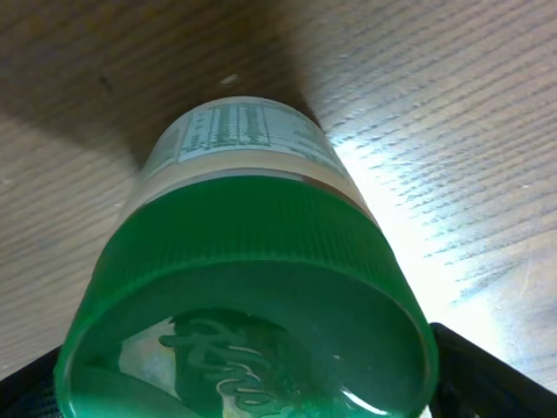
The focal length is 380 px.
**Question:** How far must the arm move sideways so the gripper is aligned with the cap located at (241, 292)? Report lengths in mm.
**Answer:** Roughly 3 millimetres left for the cap located at (241, 292).

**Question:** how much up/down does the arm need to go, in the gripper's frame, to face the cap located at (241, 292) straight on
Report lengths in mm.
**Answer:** The cap located at (241, 292) is 35 millimetres up.

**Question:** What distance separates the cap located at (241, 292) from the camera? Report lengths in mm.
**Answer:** It's about 59 millimetres away.

